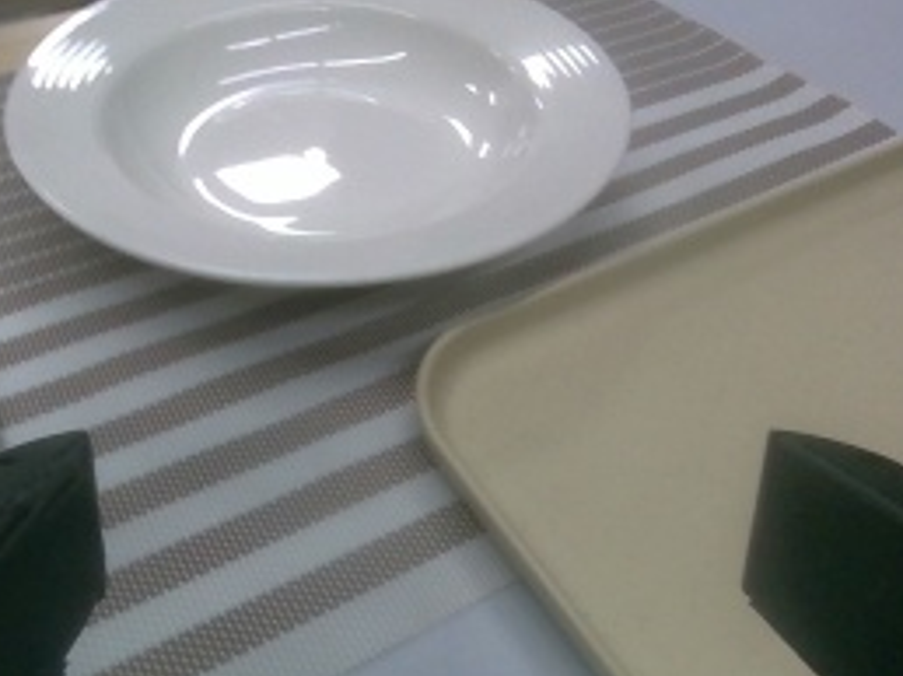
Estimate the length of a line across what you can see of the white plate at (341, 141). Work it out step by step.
True size ≈ 19.7 cm
Opposite edges: (8, 141), (624, 141)
Size in pixels = 624 − 8 = 616 px
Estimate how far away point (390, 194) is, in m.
0.269
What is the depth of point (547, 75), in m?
0.279
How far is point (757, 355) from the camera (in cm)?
23.0
